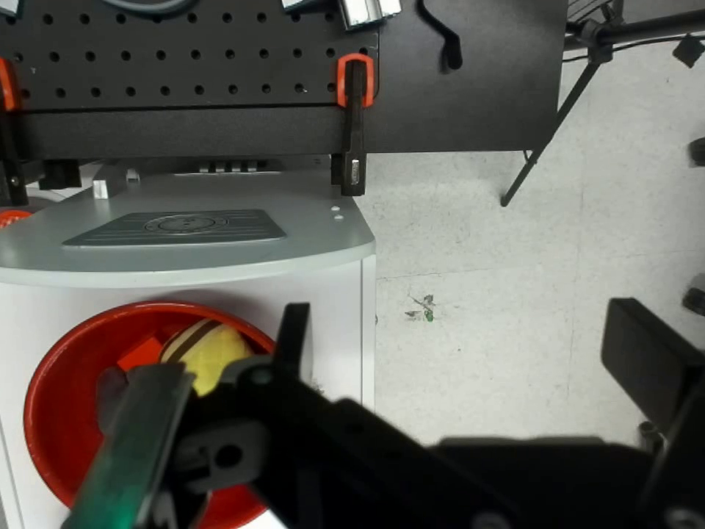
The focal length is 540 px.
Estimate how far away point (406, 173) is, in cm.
115.2
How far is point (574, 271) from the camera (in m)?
1.271
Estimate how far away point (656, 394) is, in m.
0.135
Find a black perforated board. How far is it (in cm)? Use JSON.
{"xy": [235, 54], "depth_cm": 40.8}
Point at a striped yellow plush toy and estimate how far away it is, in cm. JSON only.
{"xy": [208, 346], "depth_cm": 29.4}
